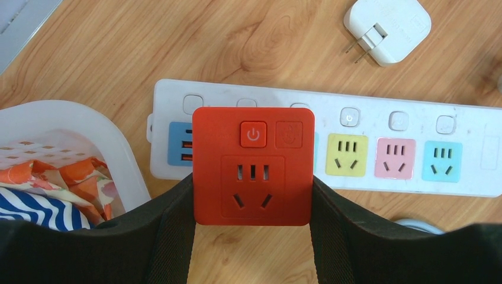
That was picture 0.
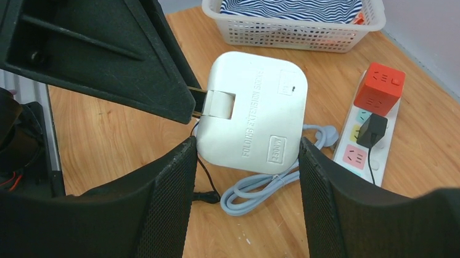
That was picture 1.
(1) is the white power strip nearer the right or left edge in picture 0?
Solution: right
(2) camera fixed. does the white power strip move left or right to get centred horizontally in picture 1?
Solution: left
